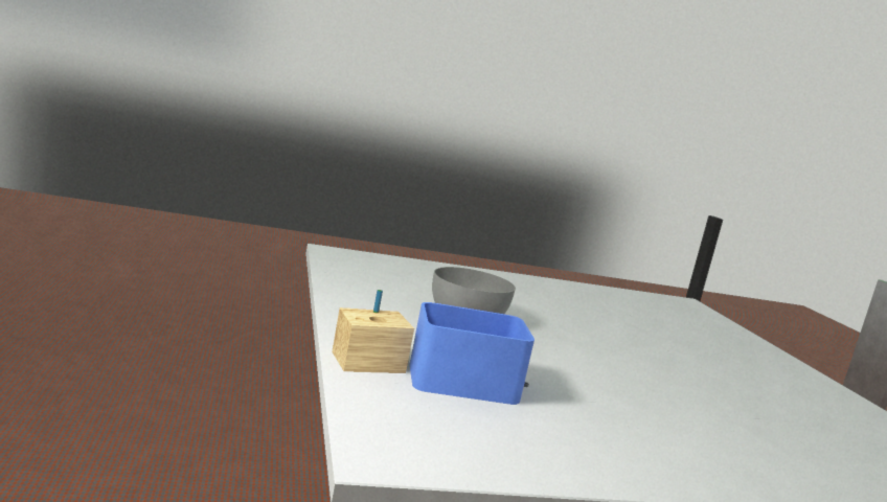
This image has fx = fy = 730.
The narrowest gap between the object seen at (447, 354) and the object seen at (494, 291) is 174 millimeters.
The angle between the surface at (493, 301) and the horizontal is 85°.
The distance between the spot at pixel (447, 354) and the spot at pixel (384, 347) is 105 millimeters.
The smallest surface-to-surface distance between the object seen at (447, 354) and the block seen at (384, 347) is 8 millimeters.
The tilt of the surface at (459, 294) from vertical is 4°.
